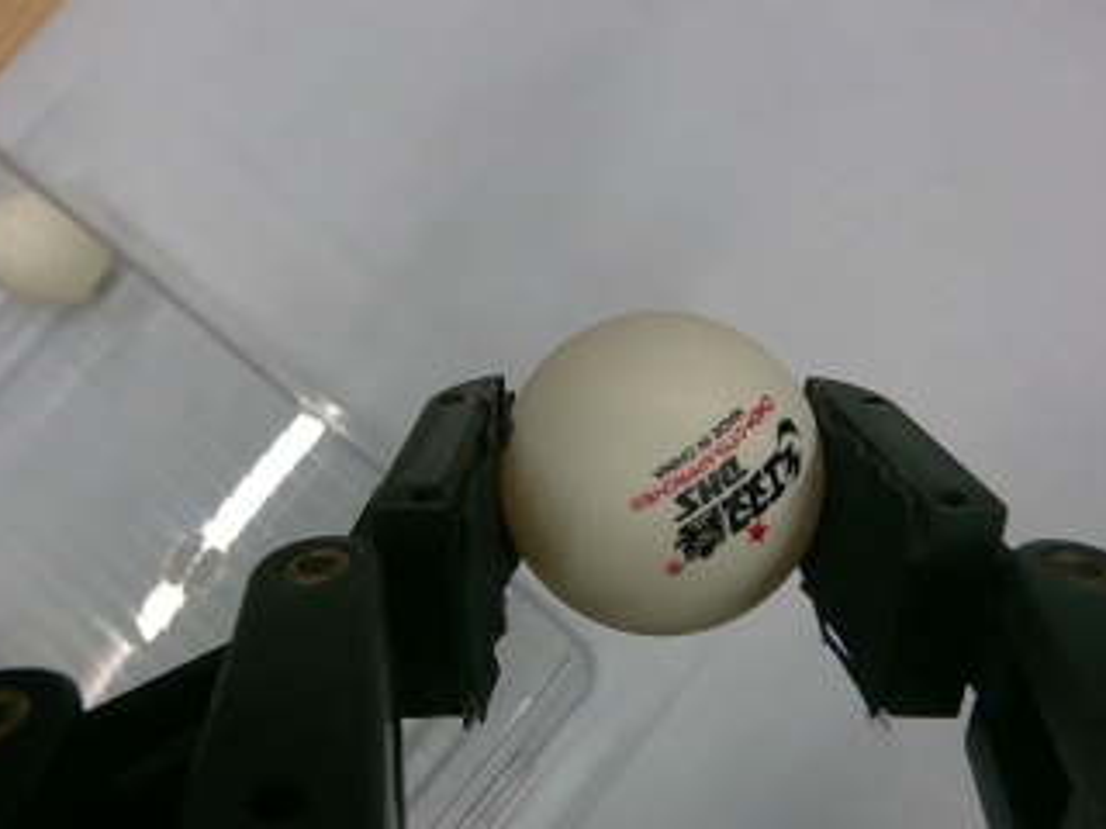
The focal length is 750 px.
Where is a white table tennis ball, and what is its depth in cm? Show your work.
Position in the image: (43, 257)
Opposite edges: (7, 291), (67, 219)
Span in the image = √((67 − 7)² + (291 − 219)²) = 94 px
True span ≈ 3.1 cm
Depth = focal length × true span ÷ span in the image = 750 × 3.1 ÷ 94 = 24.7 cm
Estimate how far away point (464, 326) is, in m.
0.275
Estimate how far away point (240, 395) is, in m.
0.273
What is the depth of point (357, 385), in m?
0.273
